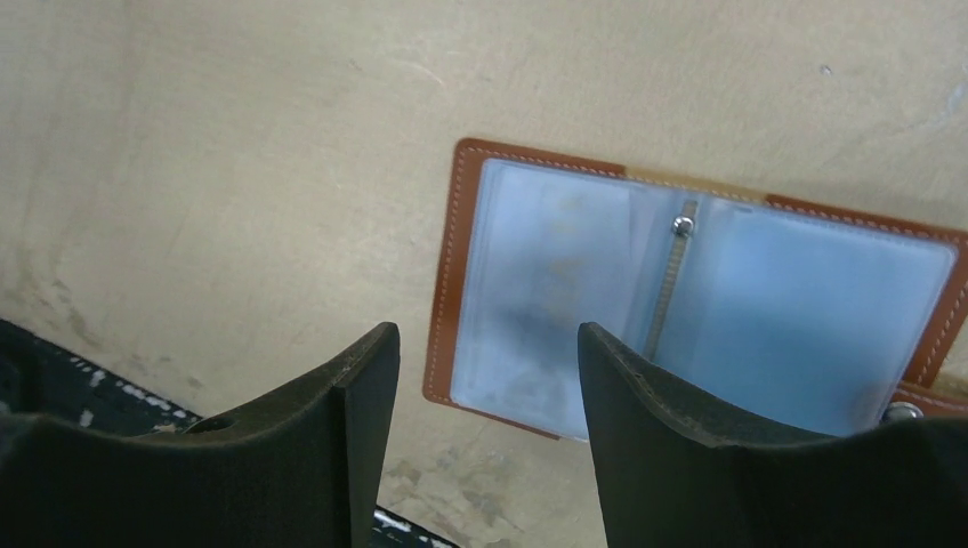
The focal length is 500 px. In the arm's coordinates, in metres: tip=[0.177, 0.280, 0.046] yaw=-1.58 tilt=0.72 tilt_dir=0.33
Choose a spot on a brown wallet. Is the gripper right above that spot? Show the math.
Brown wallet: at (556, 216)
Spot straight below the gripper: (516, 301)
Error right in the picture: about 0.014 m
Error up in the picture: about 0.032 m
Picture right, in the arm's axes = (cos(yaw), sin(yaw)) = (cos(-1.58), sin(-1.58)) = (-0.009, -1.000)
Picture up, in the arm's axes = (-sin(yaw), cos(yaw)) = (1.000, -0.009)
Move = error right * picture right + error up * picture up = 0.014 * (-0.009, -1.000) + 0.032 * (1.000, -0.009) = (0.032, -0.014) m
Goal = tip + move = (0.177, 0.280) + (0.032, -0.014) = (0.209, 0.266) m
Distance to move = sqrt(0.032^2 + (-0.014)^2) = 0.035 m
Lined up (within 0.02 m)? 0.035 >= 0.02, so no
